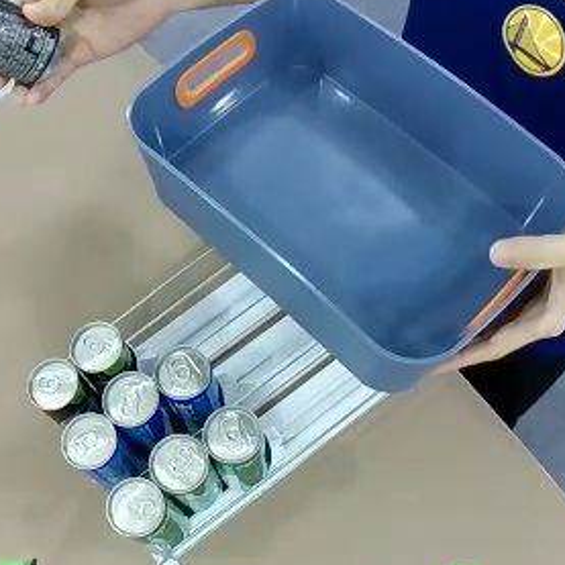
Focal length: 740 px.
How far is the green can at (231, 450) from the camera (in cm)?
63.2
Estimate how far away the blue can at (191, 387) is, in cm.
65.6
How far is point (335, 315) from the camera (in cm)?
45.0
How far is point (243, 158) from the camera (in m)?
0.586
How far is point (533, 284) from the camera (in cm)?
49.8
